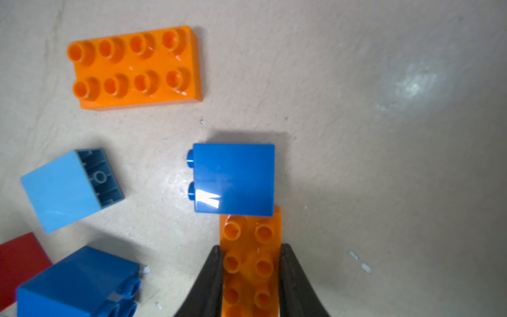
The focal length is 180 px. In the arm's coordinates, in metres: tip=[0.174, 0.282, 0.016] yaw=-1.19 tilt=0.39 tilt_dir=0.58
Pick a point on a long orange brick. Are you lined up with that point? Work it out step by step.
Long orange brick: pixel (249, 263)
Spot straight below the gripper: (251, 258)
Gap right in the image: about 0.000 m
Gap up in the image: about 0.002 m
Image right, in the arm's axes = (cos(yaw), sin(yaw)) = (cos(-1.19), sin(-1.19)) = (0.372, -0.928)
Image up, in the arm's axes = (-sin(yaw), cos(yaw)) = (0.928, 0.372)
Move = gap right * image right + gap up * image up = 0.000 * (0.372, -0.928) + 0.002 * (0.928, 0.372) = (0.002, 0.001) m
New position = tip + move = (0.174, 0.282) + (0.002, 0.001) = (0.176, 0.283) m
Length of the move = sqrt(0.002^2 + 0.001^2) = 0.002 m
Lined up (within 0.02 m)? 0.002 < 0.02, so yes
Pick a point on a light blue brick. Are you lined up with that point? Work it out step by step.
Light blue brick: pixel (62, 189)
Spot straight below the gripper: (251, 258)
Gap right in the image: about -0.101 m
Gap up in the image: about 0.034 m
Image right, in the arm's axes = (cos(yaw), sin(yaw)) = (cos(-1.19), sin(-1.19)) = (0.372, -0.928)
Image up, in the arm's axes = (-sin(yaw), cos(yaw)) = (0.928, 0.372)
Move = gap right * image right + gap up * image up = -0.101 * (0.372, -0.928) + 0.034 * (0.928, 0.372) = (-0.006, 0.106) m
New position = tip + move = (0.174, 0.282) + (-0.006, 0.106) = (0.168, 0.388) m
Length of the move = sqrt((-0.006)^2 + 0.106^2) = 0.106 m
Lined up (within 0.02 m)? 0.106 >= 0.02, so no
